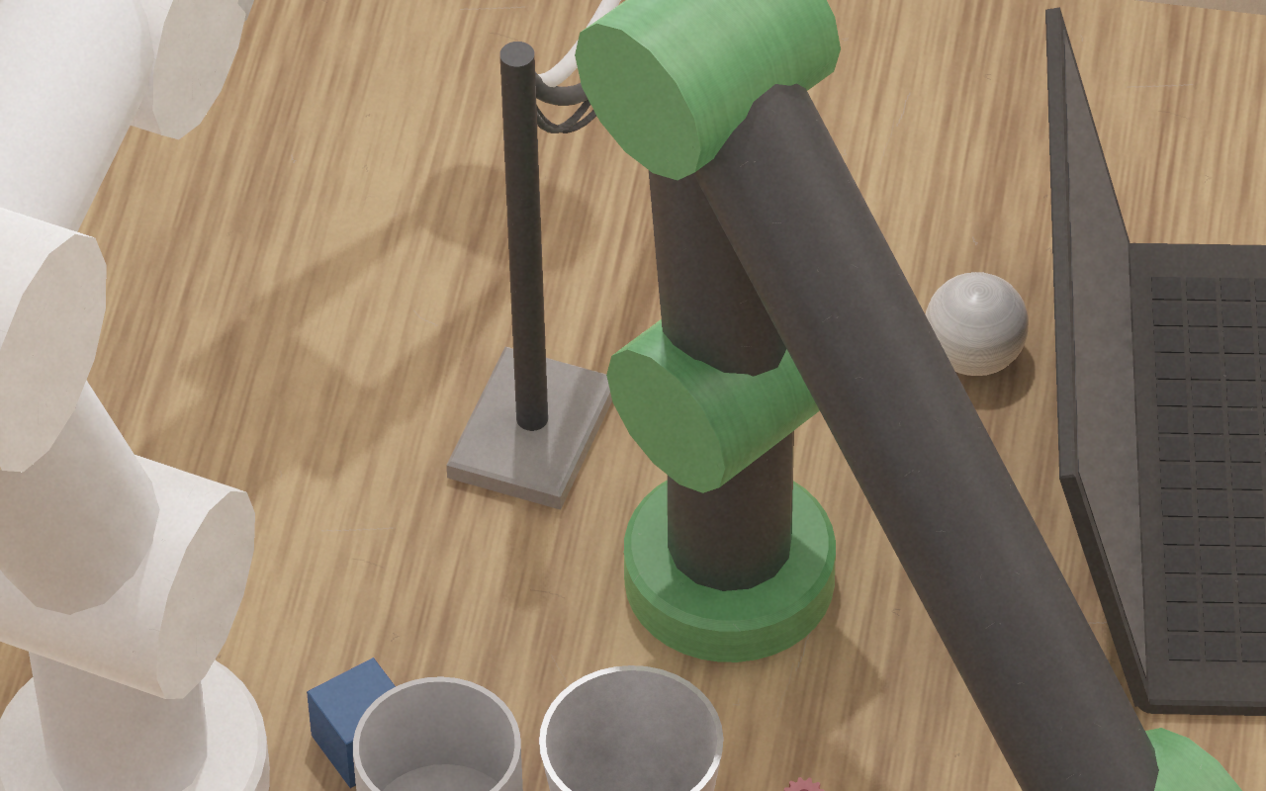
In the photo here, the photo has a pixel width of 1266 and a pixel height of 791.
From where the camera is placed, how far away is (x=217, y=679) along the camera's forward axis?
2.58 m

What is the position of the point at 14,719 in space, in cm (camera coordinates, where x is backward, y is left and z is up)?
(-256.9, 31.7, -16.6)

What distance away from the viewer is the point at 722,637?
8.559 feet

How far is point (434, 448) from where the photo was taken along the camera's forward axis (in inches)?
107.24

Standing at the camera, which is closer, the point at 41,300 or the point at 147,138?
the point at 41,300

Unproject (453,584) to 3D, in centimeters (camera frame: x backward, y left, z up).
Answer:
(-266.5, 9.5, -10.1)

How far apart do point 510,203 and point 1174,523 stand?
1.313 feet

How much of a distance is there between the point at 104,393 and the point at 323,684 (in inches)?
10.48

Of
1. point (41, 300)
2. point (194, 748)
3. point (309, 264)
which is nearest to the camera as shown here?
point (41, 300)

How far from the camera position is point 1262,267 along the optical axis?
9.134 ft

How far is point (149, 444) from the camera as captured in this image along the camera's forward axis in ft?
8.95

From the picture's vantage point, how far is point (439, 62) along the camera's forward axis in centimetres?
290.6

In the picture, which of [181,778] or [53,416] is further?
[181,778]

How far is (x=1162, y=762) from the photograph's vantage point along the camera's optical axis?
240.5 cm

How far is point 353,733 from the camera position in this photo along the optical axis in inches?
100.59

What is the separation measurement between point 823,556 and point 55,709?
41.9cm

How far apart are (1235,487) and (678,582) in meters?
0.31
